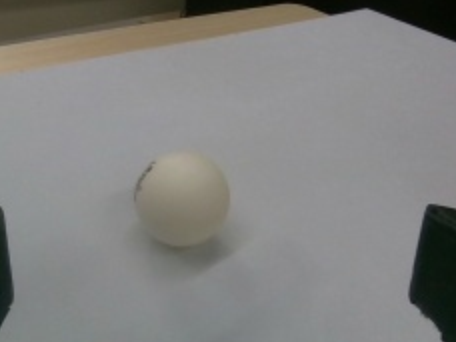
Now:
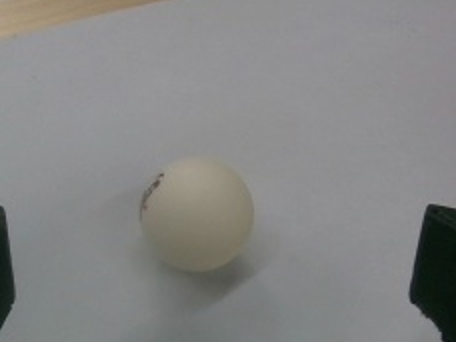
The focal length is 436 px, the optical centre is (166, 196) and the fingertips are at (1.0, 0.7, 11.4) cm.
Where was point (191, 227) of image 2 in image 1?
[178, 202]
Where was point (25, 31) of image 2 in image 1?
[25, 71]
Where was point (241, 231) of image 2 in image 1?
[220, 208]
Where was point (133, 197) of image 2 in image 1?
[126, 194]
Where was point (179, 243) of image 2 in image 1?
[168, 216]
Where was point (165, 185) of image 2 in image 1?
[156, 169]
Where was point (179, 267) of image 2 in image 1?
[166, 241]
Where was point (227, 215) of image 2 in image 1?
[208, 194]
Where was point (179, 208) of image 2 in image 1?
[168, 187]
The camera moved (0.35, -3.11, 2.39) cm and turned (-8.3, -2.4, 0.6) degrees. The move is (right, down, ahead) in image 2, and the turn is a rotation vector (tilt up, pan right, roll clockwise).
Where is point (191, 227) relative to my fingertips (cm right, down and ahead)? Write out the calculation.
In image 1: (178, 202)
Lens distortion: small
With the camera's turn undone = (178, 202) rotated by (8.3, 2.4, -0.6) degrees = (196, 138)
Disparity in y = 138 - 227 = -89 px
Pixels from centre = 138 - 196 = -58 px
Depth = (focal length * move down - pixels from centre * move ahead) / disparity = (436 * (-3.11) - (-58) * 2.39) / (-89) = (-1355.96 - (-138.62)) / (-89) = -1217.34 / (-89) = 13.7 cm
Right of the camera = (x - centre x) * depth / focal length = (191 - 166) * 13.7 / 436 = 0.8 cm
Down from the camera = (y - centre y) * depth / focal length = (227 - 196) * 13.7 / 436 = 1.0 cm
From the fingertips = (right, down, depth) - fingertips = (0.8, 1.0, 13.7) - (1.0, 0.7, 11.4) = (-0.2, 0.3, 2.3) cm
Between the fingers? no
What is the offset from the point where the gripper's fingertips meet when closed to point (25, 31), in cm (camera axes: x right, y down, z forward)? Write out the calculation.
In image 1: (25, 71)
Lens distortion: small
With the camera's turn undone = (25, 71) rotated by (8.3, 2.4, -0.6) degrees = (36, 3)
Disparity in y = 3 - 31 = -28 px
Pixels from centre = 3 - 196 = -193 px
Depth = (focal length * move down - pixels from centre * move ahead) / disparity = (436 * (-3.11) - (-193) * 2.39) / (-28) = (-1355.96 - (-461.27)) / (-28) = -894.69 / (-28) = 32.0 cm
Right of the camera ~ -10.5 cm
Down from the camera ~ -12.3 cm
From the fingertips = (right, down, depth) - fingertips = (-10.5, -12.3, 32.0) - (1.0, 0.7, 11.4) = (-11.5, -13.0, 20.6) cm
Between the fingers? no
